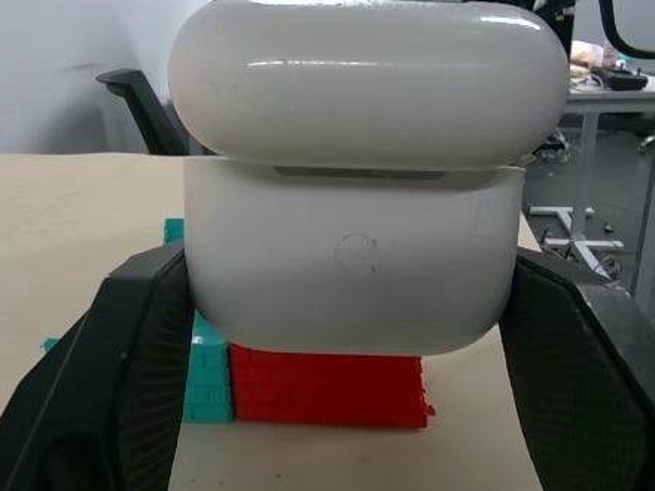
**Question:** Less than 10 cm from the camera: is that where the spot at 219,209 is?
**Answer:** yes

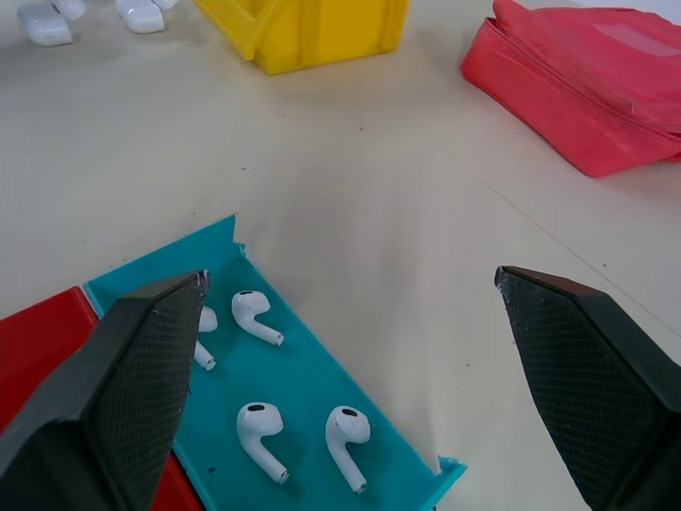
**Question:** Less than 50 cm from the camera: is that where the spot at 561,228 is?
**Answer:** yes

